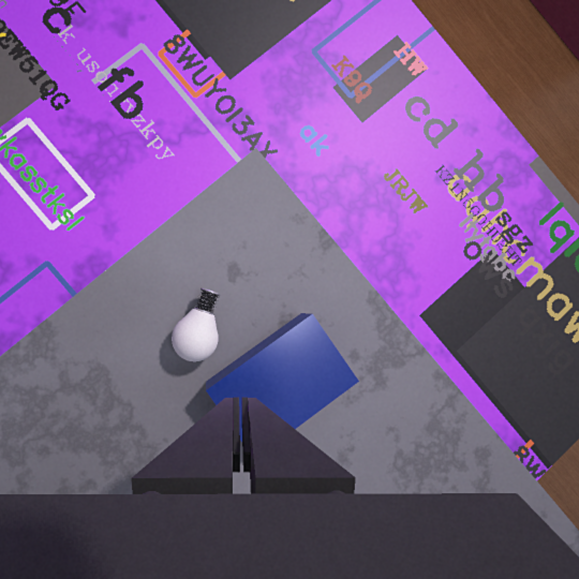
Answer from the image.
[INFO] the block lateral side relative to the gripper: right
[INFO] closer_to_gripper point (503, 409) vs the bulb: the bulb
[INFO] lateral correction for point (578, 397): right
[INFO] the block approach depth from the fingertips: 0.067 m
[INFO] point (264, 135) left-right offset from the jaws: right 0.016 m
